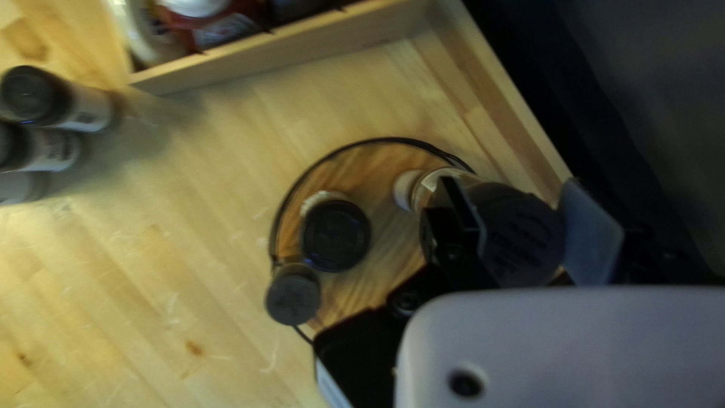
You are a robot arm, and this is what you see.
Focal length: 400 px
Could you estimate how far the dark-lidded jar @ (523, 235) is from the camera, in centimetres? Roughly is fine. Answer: About 16 cm.
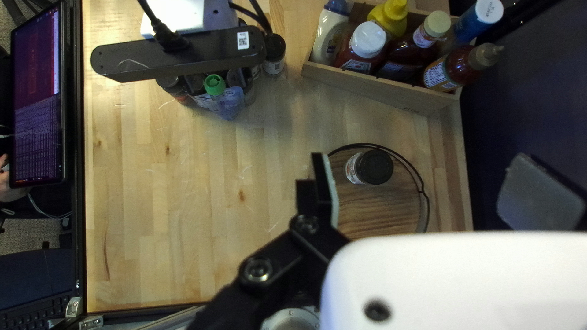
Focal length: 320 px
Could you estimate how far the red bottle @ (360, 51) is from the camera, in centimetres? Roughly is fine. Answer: About 52 cm.
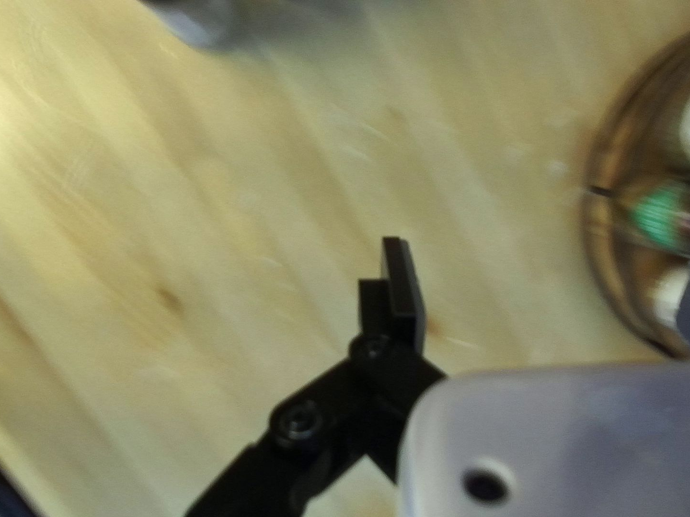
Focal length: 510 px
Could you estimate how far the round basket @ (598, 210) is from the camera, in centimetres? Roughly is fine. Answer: About 33 cm.
